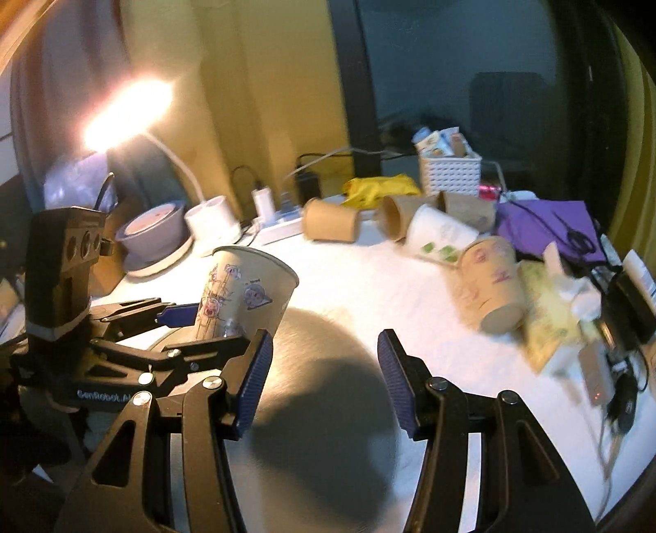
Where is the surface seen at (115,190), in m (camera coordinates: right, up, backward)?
(-0.489, 0.182, -0.413)

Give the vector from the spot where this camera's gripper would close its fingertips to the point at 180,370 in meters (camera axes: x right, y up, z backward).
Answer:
(-0.078, -0.017, 0.019)

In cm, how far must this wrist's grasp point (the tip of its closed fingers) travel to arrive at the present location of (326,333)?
12.6

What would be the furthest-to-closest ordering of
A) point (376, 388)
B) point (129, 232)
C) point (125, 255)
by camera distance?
point (125, 255) → point (129, 232) → point (376, 388)

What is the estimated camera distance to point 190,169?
407 millimetres

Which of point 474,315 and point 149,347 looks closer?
point 474,315

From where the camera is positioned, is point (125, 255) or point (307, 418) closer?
point (307, 418)

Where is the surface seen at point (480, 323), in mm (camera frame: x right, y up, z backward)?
(142, -50, -198)

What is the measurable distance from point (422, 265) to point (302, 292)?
6.30 inches

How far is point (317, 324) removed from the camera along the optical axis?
0.869ft

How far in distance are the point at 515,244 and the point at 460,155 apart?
169 millimetres

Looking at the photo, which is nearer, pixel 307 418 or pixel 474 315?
pixel 307 418

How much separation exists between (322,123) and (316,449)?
1.445 ft

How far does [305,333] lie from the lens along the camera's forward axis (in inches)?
10.12

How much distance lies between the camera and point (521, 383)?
0.517 feet

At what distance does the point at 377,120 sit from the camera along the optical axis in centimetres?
43.8

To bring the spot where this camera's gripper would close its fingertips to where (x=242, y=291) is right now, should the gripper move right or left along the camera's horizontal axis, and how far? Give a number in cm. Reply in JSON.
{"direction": "left", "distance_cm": 5.5}

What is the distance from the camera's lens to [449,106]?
0.46 m

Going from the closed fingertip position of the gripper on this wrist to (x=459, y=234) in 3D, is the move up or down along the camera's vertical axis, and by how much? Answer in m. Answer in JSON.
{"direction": "up", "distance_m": 0.076}

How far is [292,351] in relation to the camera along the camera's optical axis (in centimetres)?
24.0

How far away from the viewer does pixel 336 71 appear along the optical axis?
1.031 ft

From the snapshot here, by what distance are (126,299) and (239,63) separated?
46.1cm

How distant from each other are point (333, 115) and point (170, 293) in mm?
398

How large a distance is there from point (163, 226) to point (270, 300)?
1.160ft

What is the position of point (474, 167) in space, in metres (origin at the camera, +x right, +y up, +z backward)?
(0.234, 0.160, -0.326)

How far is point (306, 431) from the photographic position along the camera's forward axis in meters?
0.17

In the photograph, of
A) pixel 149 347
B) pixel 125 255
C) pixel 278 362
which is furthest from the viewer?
pixel 125 255
